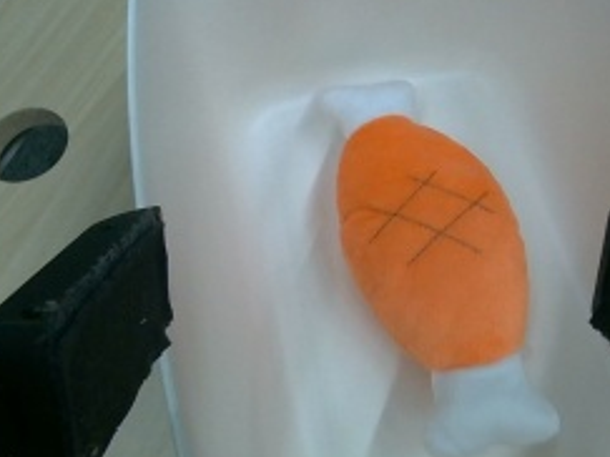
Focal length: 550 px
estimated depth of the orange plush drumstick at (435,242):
232 mm
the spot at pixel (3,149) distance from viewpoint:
333 mm
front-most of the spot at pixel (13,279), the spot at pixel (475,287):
the spot at pixel (475,287)
